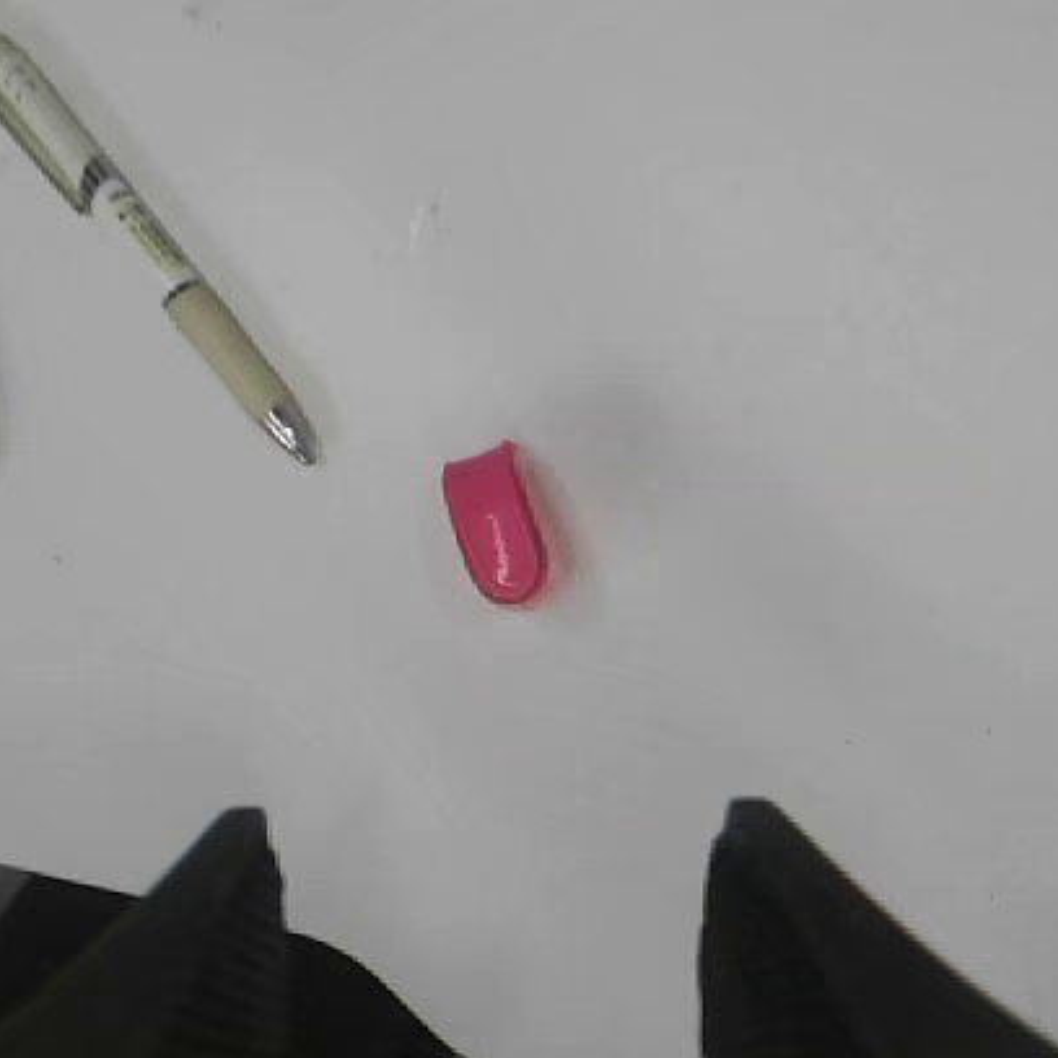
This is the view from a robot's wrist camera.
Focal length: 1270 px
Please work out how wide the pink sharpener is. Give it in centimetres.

2.2 cm.

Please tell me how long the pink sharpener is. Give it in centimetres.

3.8 cm.

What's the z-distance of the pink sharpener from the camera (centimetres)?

28.6 cm.

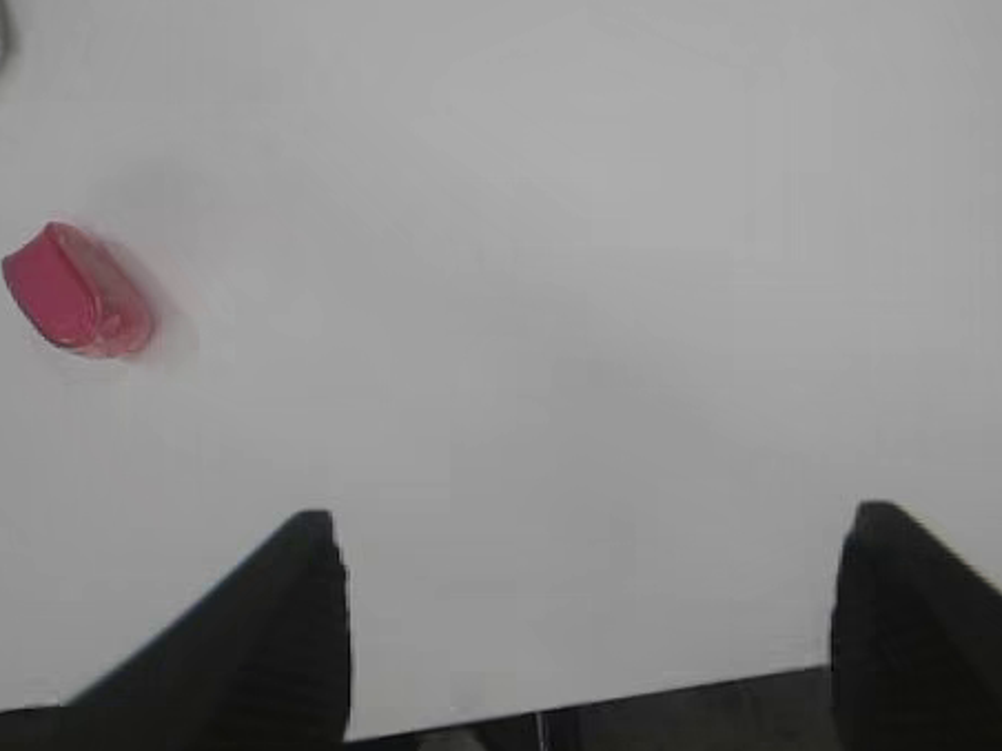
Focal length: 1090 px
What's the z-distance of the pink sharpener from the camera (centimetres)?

29.2 cm.

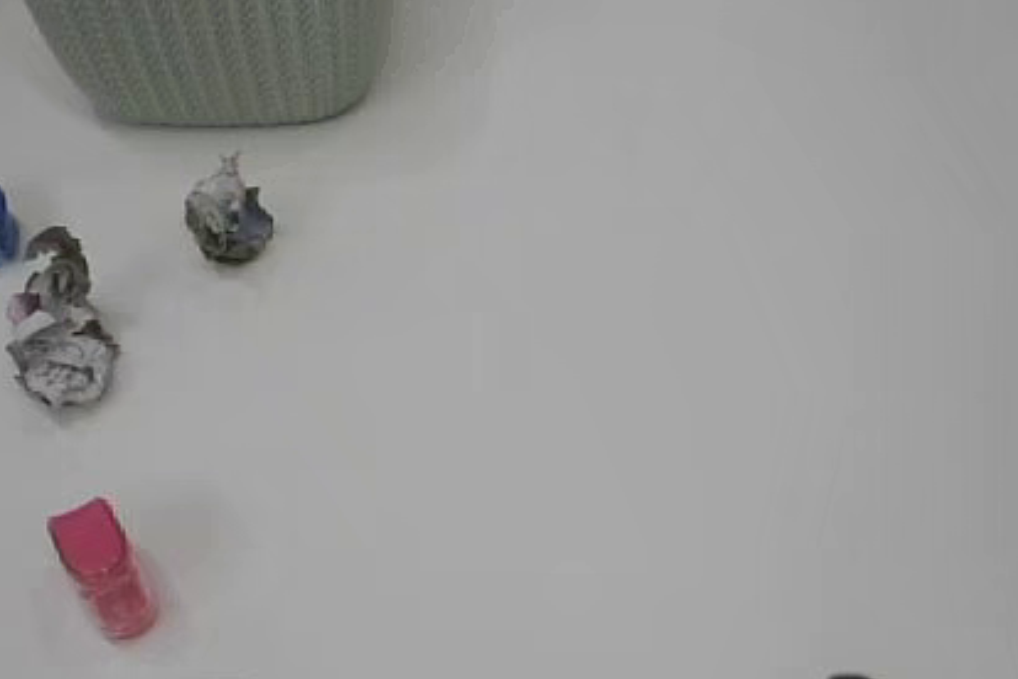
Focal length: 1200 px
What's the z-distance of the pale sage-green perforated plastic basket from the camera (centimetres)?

46.7 cm.

